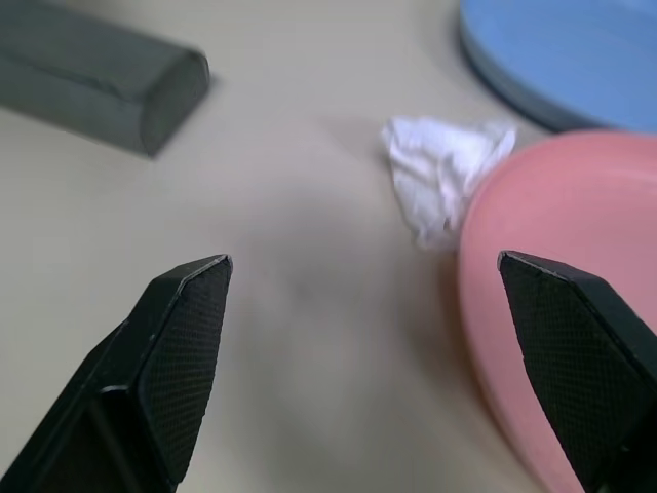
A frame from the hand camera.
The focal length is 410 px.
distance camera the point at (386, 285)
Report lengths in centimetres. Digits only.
16.4

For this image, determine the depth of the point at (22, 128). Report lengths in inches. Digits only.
7.7

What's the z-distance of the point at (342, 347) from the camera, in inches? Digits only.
5.8

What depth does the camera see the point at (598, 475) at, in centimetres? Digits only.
6.4

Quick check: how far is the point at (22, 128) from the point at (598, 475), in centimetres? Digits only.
25.2

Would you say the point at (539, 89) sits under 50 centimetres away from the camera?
Yes

